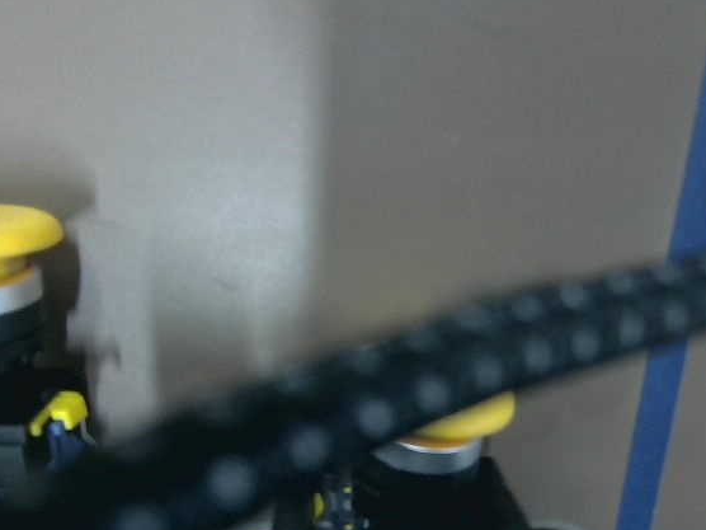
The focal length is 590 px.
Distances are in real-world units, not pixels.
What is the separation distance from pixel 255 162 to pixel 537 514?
0.12 m

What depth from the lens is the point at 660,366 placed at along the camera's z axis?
0.508 ft

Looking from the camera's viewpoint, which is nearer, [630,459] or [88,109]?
[88,109]

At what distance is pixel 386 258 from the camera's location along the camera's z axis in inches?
5.78

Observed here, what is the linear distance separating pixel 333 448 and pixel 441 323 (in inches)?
1.68

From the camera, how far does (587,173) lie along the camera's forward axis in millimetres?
145

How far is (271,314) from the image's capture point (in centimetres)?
14.8

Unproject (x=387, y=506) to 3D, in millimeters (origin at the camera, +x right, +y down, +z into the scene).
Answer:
(8, 53, 128)

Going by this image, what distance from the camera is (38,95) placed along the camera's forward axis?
13.6cm

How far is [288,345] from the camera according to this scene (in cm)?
15.0

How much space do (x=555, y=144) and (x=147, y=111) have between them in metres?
0.10

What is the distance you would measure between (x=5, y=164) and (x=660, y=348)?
0.17 meters

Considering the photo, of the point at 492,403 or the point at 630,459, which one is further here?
the point at 630,459

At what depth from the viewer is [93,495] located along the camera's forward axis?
4.32 inches

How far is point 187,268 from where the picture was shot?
14.5cm

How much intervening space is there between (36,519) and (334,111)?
0.343ft

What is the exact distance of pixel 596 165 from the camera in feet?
0.47

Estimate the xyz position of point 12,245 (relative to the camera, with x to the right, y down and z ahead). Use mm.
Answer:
(-68, -4, 117)

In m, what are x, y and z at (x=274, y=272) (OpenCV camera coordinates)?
(-0.019, 0.002, 0.146)

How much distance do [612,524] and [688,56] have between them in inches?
4.87
